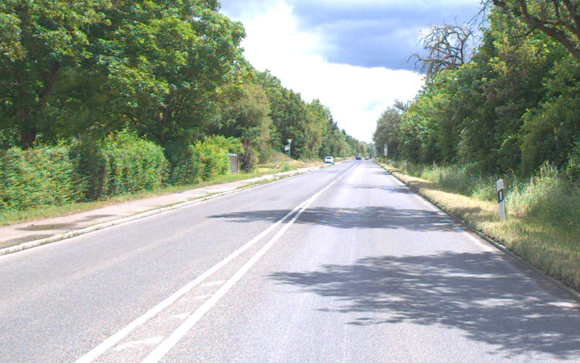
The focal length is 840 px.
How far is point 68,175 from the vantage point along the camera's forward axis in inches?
1138

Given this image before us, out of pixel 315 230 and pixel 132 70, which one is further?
pixel 132 70

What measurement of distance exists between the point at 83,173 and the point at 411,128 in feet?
158

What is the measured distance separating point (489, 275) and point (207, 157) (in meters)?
41.9

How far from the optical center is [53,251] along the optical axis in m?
15.6

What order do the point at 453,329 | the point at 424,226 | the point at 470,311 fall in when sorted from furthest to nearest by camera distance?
the point at 424,226 → the point at 470,311 → the point at 453,329

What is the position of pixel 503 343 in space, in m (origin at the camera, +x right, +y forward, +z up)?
(1.82, 7.06, -1.32)

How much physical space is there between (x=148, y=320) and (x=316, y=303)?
186 cm

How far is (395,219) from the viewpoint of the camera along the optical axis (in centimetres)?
2118

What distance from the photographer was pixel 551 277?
1056 cm

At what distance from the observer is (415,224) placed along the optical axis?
19941mm

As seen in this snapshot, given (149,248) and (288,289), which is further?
(149,248)

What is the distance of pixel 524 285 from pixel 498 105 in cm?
2792

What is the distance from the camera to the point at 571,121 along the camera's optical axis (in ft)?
94.2

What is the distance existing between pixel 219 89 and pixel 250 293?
139ft

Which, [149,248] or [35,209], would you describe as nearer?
[149,248]

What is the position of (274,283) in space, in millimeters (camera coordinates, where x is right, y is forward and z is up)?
(-183, 10395, -1192)

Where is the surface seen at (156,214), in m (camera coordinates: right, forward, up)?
(-3.95, 25.46, -0.93)

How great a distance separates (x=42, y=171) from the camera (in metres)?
26.8

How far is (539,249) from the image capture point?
12.1 metres

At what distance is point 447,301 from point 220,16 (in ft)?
119

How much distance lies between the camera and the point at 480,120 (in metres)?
39.8

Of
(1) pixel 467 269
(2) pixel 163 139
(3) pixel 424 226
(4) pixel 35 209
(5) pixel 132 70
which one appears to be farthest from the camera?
(2) pixel 163 139
